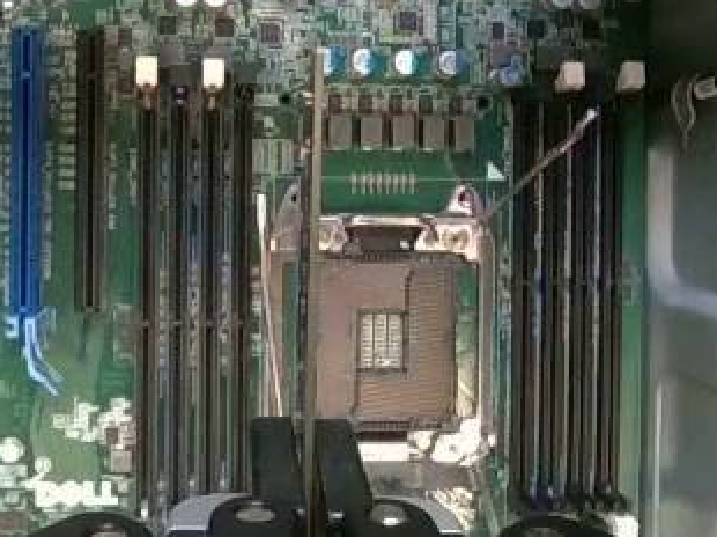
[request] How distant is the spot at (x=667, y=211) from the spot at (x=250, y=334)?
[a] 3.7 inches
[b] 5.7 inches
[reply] [b]
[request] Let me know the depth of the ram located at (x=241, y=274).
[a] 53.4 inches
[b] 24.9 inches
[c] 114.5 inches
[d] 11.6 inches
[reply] [d]
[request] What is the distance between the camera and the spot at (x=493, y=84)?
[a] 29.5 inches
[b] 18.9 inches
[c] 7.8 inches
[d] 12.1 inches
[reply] [d]
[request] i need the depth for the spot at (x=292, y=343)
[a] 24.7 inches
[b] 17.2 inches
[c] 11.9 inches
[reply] [c]
